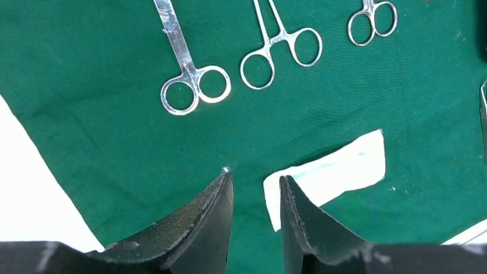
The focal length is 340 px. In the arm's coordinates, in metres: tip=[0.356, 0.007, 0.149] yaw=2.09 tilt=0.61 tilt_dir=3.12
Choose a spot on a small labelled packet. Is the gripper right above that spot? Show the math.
Small labelled packet: at (354, 168)
Where the gripper would land: (208, 106)
Gap right in the image ≈ 0.138 m
Gap up in the image ≈ -0.074 m
Image right, in the arm's axes = (cos(yaw), sin(yaw)) = (cos(2.09), sin(2.09)) = (-0.496, 0.868)
Image up, in the arm's axes = (-sin(yaw), cos(yaw)) = (-0.868, -0.496)
Move = gap right × image right + gap up × image up = 0.138 × (-0.496, 0.868) + (-0.074) × (-0.868, -0.496) = (-0.004, 0.156) m
New position = tip + move = (0.356, 0.007) + (-0.004, 0.156) = (0.352, 0.163) m
Distance to move = √((-0.004)² + 0.156²) = 0.156 m
Lined up (within 0.02 m)? 0.156 ≥ 0.02, so no
